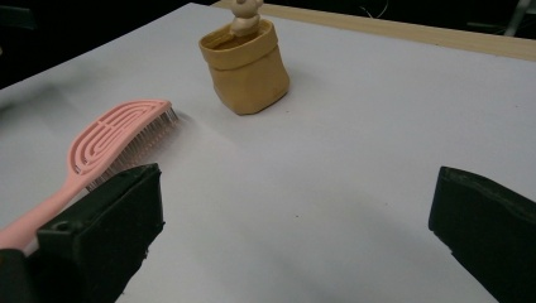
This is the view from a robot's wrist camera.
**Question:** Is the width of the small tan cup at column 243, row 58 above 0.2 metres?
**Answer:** no

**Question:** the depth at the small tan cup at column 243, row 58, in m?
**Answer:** 0.257

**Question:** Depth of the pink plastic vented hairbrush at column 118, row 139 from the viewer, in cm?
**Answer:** 25.0

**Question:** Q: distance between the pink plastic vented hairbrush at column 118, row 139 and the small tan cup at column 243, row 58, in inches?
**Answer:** 5.4

